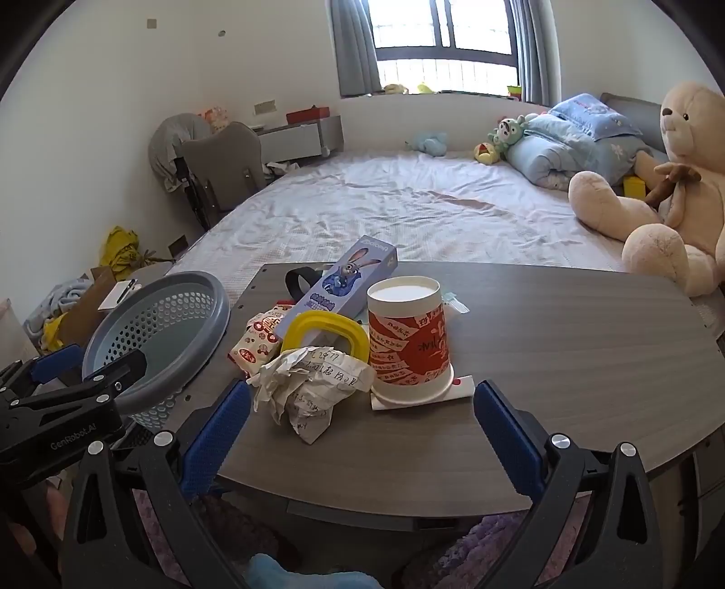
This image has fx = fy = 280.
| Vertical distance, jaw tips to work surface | 0.10 metres |
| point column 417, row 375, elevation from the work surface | 0.04 metres |
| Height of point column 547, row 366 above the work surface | 0.00 metres |
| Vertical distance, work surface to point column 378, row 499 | 0.00 metres |
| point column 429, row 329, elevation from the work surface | 0.07 metres |
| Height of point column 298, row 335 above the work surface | 0.04 metres |
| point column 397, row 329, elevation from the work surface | 0.08 metres |
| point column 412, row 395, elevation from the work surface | 0.03 metres |
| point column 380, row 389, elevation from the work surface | 0.03 metres |
